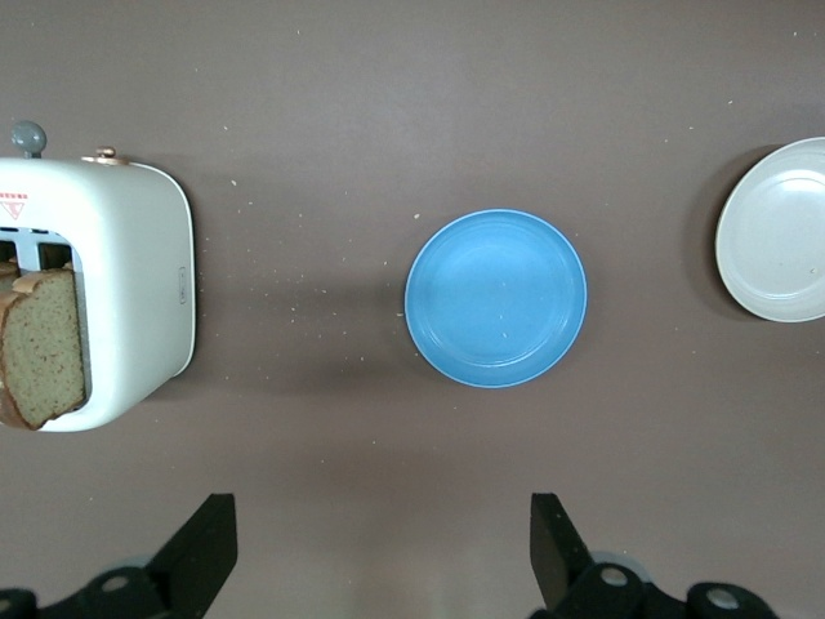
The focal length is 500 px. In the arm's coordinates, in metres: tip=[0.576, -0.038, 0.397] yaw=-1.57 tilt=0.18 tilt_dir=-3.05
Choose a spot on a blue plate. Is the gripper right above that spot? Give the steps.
Blue plate: at (496, 286)
Where the gripper would land: (400, 272)
Gap right in the picture ≈ 0.107 m
Gap up in the picture ≈ -0.018 m
Picture right, in the arm's axes = (cos(yaw), sin(yaw)) = (cos(-1.57), sin(-1.57)) = (0.001, -1.000)
Picture up, in the arm's axes = (-sin(yaw), cos(yaw)) = (1.000, 0.001)
Move = gap right × picture right + gap up × picture up = 0.107 × (0.001, -1.000) + (-0.018) × (1.000, 0.001) = (-0.018, -0.107) m
Goal = tip + move = (0.576, -0.038) + (-0.018, -0.107) = (0.558, -0.145) m
Distance to move = √((-0.018)² + (-0.107)²) = 0.109 m
Lined up (within 0.02 m)? 0.109 ≥ 0.02, so no
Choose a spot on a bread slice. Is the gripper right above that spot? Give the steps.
Bread slice: at (41, 360)
Where the gripper would land: (400, 272)
Gap right in the picture ≈ -0.260 m
Gap up in the picture ≈ -0.018 m
Picture right, in the arm's axes = (cos(yaw), sin(yaw)) = (cos(-1.57), sin(-1.57)) = (0.001, -1.000)
Picture up, in the arm's axes = (-sin(yaw), cos(yaw)) = (1.000, 0.001)
Move = gap right × picture right + gap up × picture up = -0.260 × (0.001, -1.000) + (-0.018) × (1.000, 0.001) = (-0.018, 0.260) m
Goal = tip + move = (0.576, -0.038) + (-0.018, 0.260) = (0.558, 0.222) m
Distance to move = √((-0.018)² + 0.260²) = 0.261 m
Lined up (within 0.02 m)? 0.261 ≥ 0.02, so no
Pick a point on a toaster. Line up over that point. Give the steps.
Toaster: at (107, 213)
Where the gripper would land: (400, 272)
Gap right in the picture ≈ -0.224 m
Gap up in the picture ≈ 0.082 m
Picture right, in the arm's axes = (cos(yaw), sin(yaw)) = (cos(-1.57), sin(-1.57)) = (0.001, -1.000)
Picture up, in the arm's axes = (-sin(yaw), cos(yaw)) = (1.000, 0.001)
Move = gap right × picture right + gap up × picture up = -0.224 × (0.001, -1.000) + 0.082 × (1.000, 0.001) = (0.082, 0.224) m
Goal = tip + move = (0.576, -0.038) + (0.082, 0.224) = (0.658, 0.186) m
Distance to move = √(0.082² + 0.224²) = 0.239 m
Lined up before the move (within 0.02 m)? 0.239 ≥ 0.02, so no
